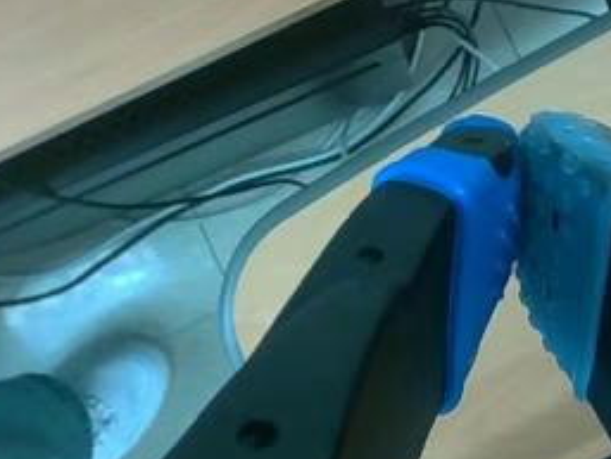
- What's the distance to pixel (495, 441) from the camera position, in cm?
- I'd estimate 44.9 cm.
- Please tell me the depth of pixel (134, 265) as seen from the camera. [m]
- Its depth is about 1.196 m.
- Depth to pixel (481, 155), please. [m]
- 0.115 m.
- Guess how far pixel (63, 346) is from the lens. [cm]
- Maybe 121.3 cm.
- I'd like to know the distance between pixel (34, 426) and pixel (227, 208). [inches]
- Somewhere around 12.7 in.
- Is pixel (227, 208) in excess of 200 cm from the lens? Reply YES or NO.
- NO
